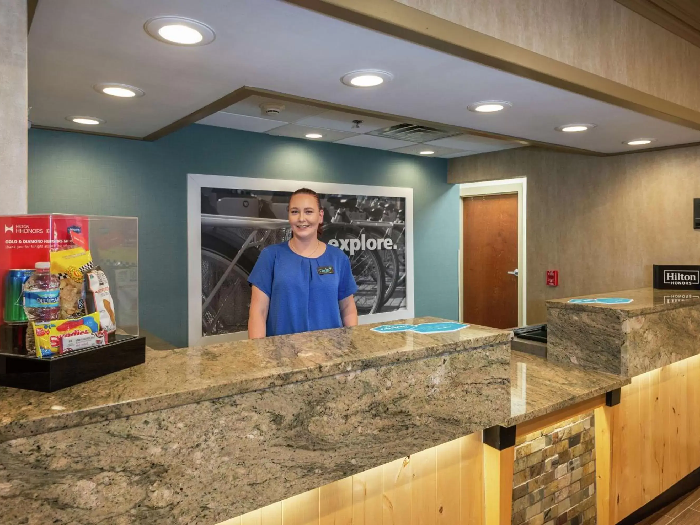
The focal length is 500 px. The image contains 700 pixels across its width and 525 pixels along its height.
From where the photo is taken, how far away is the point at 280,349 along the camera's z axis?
133cm

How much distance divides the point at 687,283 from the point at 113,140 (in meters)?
3.98

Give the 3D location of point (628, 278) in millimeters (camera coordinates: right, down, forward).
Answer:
(2199, 127, 3975)

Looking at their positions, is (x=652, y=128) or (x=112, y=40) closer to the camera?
(x=112, y=40)

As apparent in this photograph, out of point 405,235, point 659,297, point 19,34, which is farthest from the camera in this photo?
point 405,235

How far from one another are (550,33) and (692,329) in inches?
72.2

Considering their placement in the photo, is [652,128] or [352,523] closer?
[352,523]

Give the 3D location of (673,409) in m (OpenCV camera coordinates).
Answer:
(1.83, 0.83, 2.85)

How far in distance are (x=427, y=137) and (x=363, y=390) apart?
3.19 meters

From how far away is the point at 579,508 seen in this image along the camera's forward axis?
215cm

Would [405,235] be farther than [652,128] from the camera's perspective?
Yes

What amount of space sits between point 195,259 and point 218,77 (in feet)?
5.99

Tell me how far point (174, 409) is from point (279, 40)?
49.6 inches

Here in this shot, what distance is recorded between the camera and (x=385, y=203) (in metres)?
4.83

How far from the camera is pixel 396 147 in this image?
4618mm

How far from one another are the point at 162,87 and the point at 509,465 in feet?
6.90

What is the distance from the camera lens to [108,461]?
94cm

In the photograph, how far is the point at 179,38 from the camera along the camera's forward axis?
1662mm

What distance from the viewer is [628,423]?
2.48m

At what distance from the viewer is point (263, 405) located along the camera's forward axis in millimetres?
1120

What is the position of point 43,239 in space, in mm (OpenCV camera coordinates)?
(-680, -52, 1103)

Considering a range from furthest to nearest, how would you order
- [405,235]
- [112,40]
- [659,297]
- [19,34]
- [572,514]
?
[405,235] → [659,297] → [572,514] → [112,40] → [19,34]

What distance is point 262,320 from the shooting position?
231 cm
